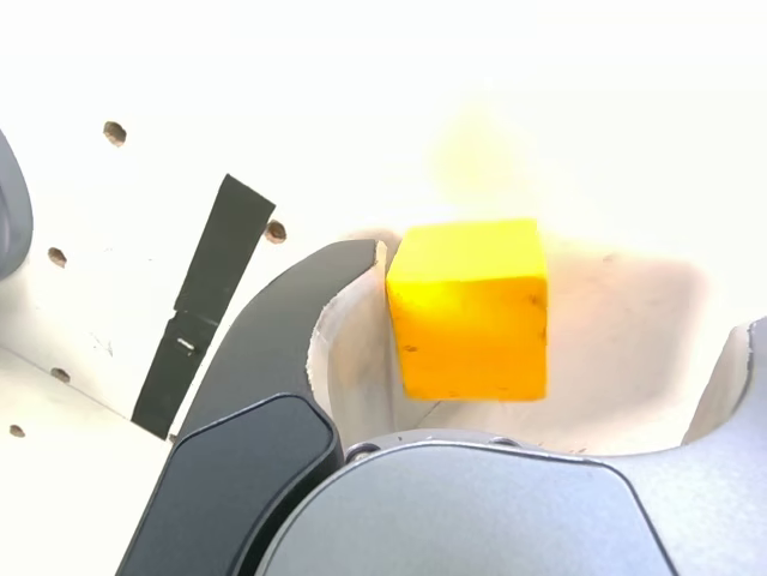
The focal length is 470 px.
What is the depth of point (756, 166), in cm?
12.8
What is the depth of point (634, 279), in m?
0.149
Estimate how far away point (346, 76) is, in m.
0.138
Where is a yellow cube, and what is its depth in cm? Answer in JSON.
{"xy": [467, 293], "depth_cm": 11.4}
